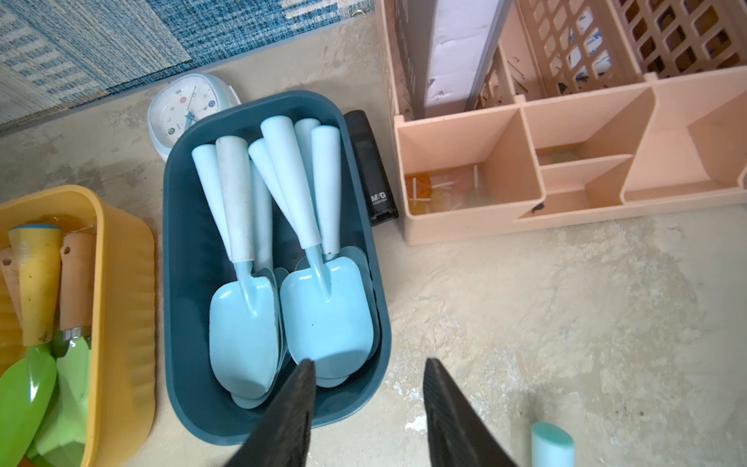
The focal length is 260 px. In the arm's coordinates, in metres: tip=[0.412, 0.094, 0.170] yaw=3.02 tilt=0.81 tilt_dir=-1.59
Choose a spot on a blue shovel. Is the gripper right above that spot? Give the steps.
Blue shovel: pixel (328, 323)
Going straight down, the gripper lands at: (383, 359)
Gap right in the picture ~ -0.049 m
Gap up in the picture ~ 0.022 m
Picture right, in the arm's axes = (cos(yaw), sin(yaw)) = (cos(3.02), sin(3.02)) = (-0.993, 0.121)
Picture up, in the arm's axes = (-sin(yaw), cos(yaw)) = (-0.121, -0.993)
Move = gap right * picture right + gap up * picture up = -0.049 * (-0.993, 0.121) + 0.022 * (-0.121, -0.993) = (0.046, -0.028) m
Goal = tip + move = (0.412, 0.094) + (0.046, -0.028) = (0.458, 0.066) m
Length of the move = sqrt(0.046**2 + (-0.028)**2) = 0.054 m
Lined up (within 0.02 m)? 0.054 >= 0.02, so no
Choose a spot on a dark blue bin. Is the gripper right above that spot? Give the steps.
Dark blue bin: pixel (198, 269)
Going straight down, the gripper lands at: (383, 359)
Gap right in the picture ~ -0.167 m
Gap up in the picture ~ 0.062 m
Picture right, in the arm's axes = (cos(yaw), sin(yaw)) = (cos(3.02), sin(3.02)) = (-0.993, 0.121)
Picture up, in the arm's axes = (-sin(yaw), cos(yaw)) = (-0.121, -0.993)
Move = gap right * picture right + gap up * picture up = -0.167 * (-0.993, 0.121) + 0.062 * (-0.121, -0.993) = (0.158, -0.082) m
Goal = tip + move = (0.412, 0.094) + (0.158, -0.082) = (0.570, 0.012) m
Length of the move = sqrt(0.158**2 + (-0.082)**2) = 0.178 m
Lined up (within 0.02 m)? 0.178 >= 0.02, so no
